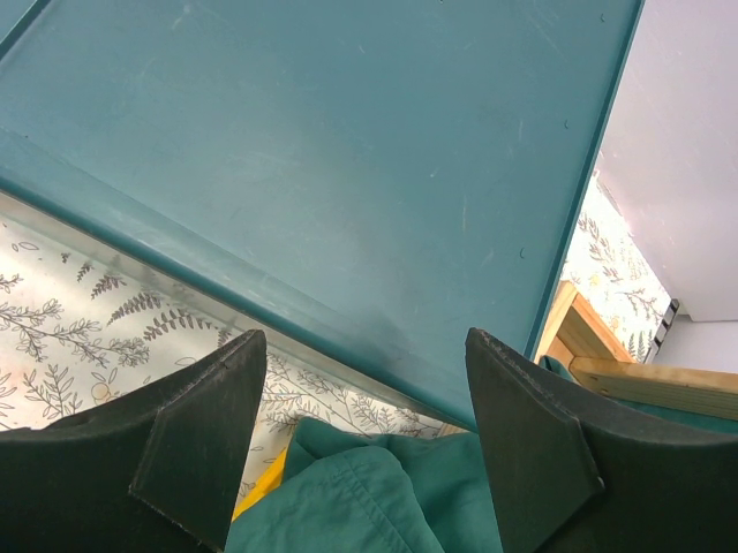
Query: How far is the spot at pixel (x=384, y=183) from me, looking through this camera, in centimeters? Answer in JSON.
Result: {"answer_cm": 18.3}
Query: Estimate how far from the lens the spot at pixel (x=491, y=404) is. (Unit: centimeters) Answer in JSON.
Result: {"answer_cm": 12.1}
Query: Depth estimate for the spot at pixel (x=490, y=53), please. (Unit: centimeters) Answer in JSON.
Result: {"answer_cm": 21.6}
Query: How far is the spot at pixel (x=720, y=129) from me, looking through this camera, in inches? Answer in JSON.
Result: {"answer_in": 16.4}
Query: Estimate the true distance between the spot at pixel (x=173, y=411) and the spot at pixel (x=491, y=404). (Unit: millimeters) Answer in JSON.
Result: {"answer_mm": 79}
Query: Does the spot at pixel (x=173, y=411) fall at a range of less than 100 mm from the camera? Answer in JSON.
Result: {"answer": true}
